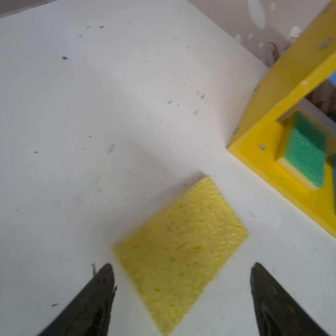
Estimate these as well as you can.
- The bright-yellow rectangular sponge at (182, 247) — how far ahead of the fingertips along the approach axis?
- approx. 61 millimetres
